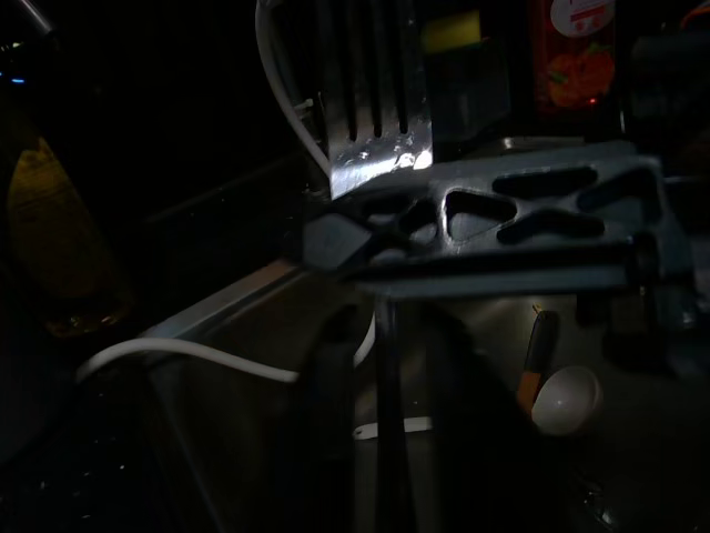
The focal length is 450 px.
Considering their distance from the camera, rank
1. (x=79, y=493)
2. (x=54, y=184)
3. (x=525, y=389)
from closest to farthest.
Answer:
(x=79, y=493), (x=54, y=184), (x=525, y=389)

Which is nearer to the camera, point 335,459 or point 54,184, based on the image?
point 335,459

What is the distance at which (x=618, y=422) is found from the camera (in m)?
0.41

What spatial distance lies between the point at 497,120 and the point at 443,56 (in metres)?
0.12

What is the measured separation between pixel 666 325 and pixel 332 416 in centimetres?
6.4

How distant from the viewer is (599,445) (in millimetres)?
400

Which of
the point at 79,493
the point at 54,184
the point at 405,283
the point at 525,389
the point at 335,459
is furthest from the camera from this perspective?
the point at 525,389

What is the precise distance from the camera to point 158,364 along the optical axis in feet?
1.19

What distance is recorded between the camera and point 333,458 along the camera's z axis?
7.1 cm

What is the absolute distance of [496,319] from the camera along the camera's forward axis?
556mm

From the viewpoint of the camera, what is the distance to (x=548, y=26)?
517mm

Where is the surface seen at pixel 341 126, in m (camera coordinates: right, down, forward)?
(-0.004, -0.041, 0.122)

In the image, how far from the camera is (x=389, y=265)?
94 mm

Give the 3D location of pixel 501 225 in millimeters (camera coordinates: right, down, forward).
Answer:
(28, -9, 83)

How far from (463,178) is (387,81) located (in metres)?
0.04

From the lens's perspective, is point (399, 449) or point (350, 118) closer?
point (399, 449)

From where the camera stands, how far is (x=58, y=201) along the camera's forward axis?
1.183 feet

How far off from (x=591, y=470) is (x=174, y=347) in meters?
0.38

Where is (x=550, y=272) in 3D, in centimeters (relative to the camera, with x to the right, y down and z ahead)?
(3.8, 0.0, 8.4)

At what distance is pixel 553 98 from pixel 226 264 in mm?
446

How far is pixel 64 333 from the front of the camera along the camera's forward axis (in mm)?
388

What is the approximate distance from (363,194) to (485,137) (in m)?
0.54
